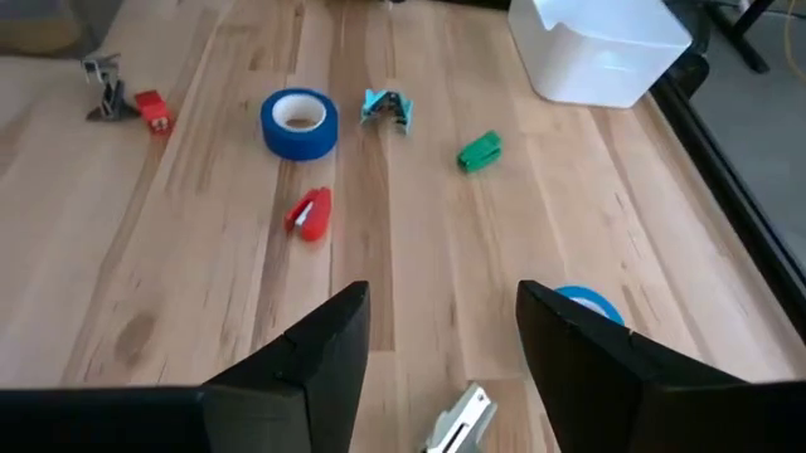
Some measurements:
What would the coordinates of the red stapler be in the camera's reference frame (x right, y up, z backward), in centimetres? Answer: [-7.3, 0.6, -28.7]
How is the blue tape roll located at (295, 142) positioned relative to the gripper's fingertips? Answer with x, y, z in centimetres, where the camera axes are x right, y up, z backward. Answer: [-10.1, 8.4, -20.9]
